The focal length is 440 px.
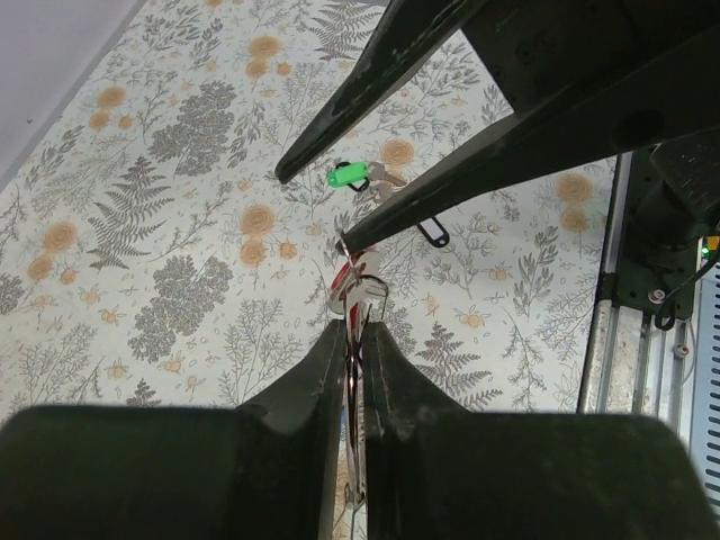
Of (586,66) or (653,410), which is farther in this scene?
(653,410)

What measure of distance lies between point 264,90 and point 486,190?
54.1 cm

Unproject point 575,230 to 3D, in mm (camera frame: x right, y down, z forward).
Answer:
(226, -49, 463)

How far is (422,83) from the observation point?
559 millimetres

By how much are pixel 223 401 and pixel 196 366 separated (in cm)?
4.7

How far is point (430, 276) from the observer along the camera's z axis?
454 mm

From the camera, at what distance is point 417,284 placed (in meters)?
0.452

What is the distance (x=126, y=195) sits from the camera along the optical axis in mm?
524

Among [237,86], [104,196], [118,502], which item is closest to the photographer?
[118,502]

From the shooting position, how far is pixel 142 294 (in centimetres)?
47.1

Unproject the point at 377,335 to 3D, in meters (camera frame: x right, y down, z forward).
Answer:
(0.004, 0.017, 0.124)

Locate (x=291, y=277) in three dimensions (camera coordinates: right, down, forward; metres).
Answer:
(-0.075, 0.002, 0.465)

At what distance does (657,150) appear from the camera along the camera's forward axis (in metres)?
0.370

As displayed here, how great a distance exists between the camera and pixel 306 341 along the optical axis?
17.21 inches

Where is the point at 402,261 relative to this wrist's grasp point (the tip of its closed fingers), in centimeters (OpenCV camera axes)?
(4.5, -3.4, 31.4)

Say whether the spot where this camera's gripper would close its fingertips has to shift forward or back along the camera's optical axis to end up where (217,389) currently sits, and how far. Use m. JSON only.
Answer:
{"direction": "forward", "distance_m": 0.276}

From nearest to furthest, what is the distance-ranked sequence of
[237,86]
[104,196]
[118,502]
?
[118,502], [104,196], [237,86]

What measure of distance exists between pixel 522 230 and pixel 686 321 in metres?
0.176

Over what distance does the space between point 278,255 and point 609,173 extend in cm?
38.0

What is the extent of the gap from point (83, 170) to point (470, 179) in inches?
23.15

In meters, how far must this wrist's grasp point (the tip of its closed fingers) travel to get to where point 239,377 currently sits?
0.313

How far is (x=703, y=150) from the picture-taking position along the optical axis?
0.339 m

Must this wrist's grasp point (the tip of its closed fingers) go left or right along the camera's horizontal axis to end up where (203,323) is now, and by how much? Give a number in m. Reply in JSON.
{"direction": "left", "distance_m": 0.162}

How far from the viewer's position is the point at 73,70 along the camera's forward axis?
617mm

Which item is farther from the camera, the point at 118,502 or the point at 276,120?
the point at 276,120

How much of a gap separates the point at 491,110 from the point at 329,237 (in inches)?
10.12

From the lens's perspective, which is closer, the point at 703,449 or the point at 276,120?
the point at 703,449
